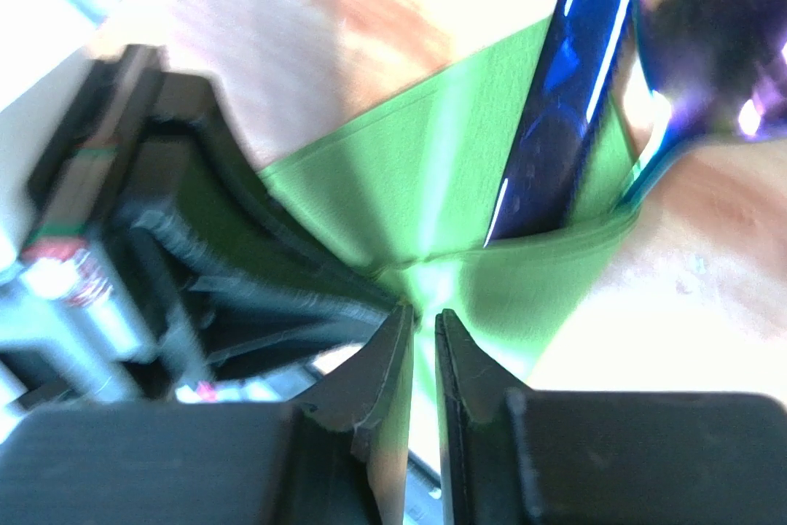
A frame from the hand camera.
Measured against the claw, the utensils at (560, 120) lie right.
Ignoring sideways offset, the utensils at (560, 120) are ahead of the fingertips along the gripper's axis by 0.6 centimeters.
